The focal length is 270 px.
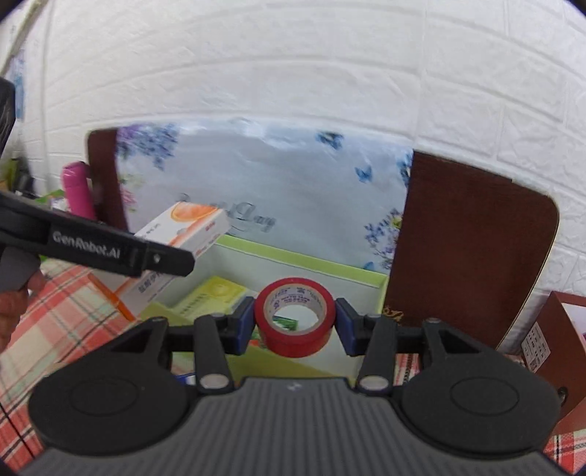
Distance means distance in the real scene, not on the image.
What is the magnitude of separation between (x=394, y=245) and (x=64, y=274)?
23.02 inches

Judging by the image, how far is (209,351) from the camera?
71 mm

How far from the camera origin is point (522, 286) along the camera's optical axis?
25.6cm

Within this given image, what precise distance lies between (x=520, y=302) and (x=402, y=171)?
24.8cm

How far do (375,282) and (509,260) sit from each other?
0.18 m

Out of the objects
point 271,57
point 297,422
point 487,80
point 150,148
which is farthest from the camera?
point 150,148

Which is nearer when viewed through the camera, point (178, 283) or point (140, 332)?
point (140, 332)

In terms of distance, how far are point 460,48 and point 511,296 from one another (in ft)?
1.02

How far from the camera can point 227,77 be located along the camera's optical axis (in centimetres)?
31.5

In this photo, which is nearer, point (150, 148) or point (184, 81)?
point (184, 81)

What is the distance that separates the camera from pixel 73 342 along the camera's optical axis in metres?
0.27

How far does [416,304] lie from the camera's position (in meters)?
0.33

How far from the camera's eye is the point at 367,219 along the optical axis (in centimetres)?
30.5

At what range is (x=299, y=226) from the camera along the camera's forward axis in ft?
1.12

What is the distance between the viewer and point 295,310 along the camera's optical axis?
0.38m

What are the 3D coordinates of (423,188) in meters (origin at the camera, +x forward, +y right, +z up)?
(0.268, 0.141, 0.053)

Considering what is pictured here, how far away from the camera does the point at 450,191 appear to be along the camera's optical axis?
258 millimetres

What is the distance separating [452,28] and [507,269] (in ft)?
0.96

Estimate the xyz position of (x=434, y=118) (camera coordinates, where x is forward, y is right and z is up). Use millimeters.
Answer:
(252, 157, 131)

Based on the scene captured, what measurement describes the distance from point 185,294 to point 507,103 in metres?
0.50

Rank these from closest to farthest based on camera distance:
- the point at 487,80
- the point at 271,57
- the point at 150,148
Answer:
the point at 487,80 < the point at 271,57 < the point at 150,148

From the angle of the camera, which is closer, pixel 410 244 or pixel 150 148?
pixel 410 244

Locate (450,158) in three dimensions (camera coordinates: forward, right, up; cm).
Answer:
(25.1, 17.0, 8.5)
